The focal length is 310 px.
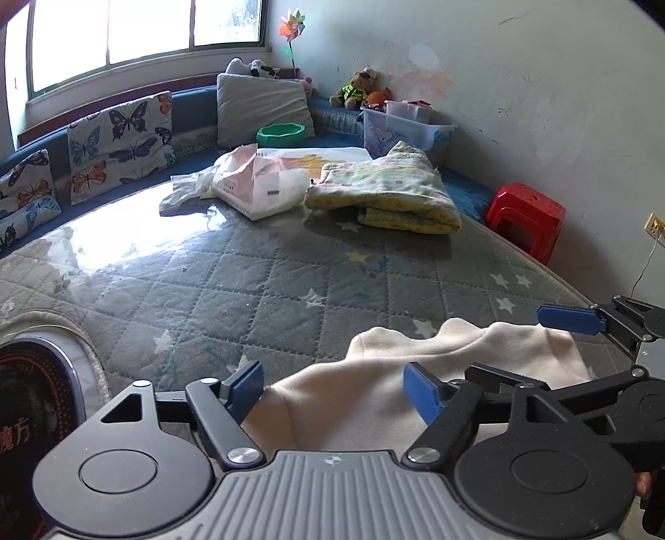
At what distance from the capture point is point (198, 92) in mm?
1384

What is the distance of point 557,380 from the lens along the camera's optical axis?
0.584 feet

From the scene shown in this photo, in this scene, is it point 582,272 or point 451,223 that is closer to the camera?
point 451,223

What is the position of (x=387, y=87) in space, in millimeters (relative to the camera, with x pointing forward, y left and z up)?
(1526, -319, 1208)

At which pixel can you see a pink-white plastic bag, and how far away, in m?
[258, 183], 0.316 m

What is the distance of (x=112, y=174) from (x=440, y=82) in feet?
5.736

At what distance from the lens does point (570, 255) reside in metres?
1.140

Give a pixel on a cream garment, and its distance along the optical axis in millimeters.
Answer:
(374, 395), 167 millimeters

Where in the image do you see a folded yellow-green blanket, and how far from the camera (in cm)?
[387, 195], 33.3 cm

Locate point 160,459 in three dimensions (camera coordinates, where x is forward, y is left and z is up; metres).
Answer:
(0.052, 0.038, -0.037)

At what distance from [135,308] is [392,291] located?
23.2 cm

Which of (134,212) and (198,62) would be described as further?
(198,62)

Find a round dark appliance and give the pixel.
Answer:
(33, 391)

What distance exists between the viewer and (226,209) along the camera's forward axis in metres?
0.364

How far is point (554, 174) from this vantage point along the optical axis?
3.485 feet

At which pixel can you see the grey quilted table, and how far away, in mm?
(249, 283), 267 mm

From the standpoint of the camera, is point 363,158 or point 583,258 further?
point 583,258

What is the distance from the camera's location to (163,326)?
22.1cm

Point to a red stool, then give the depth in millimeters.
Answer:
[526,216], 989 millimeters

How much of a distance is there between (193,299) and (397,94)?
1.780 metres

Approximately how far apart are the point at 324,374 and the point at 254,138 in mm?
1737

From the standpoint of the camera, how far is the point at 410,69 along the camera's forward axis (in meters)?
1.363

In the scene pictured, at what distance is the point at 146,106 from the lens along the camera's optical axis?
1.175m
